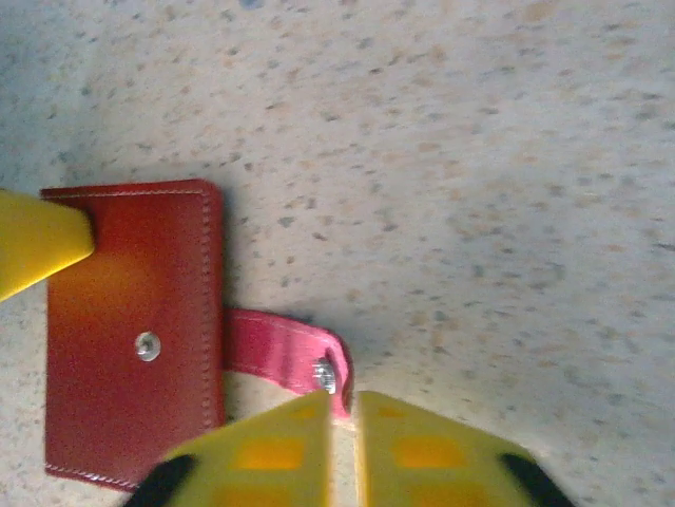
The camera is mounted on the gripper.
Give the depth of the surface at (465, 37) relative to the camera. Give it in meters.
0.103m
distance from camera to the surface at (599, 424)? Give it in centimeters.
10.1cm
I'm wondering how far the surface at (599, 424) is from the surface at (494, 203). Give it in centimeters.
6.1cm
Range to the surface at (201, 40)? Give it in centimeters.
13.0cm
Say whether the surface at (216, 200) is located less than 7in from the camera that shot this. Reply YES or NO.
YES
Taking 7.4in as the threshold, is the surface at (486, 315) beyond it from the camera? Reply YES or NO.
NO
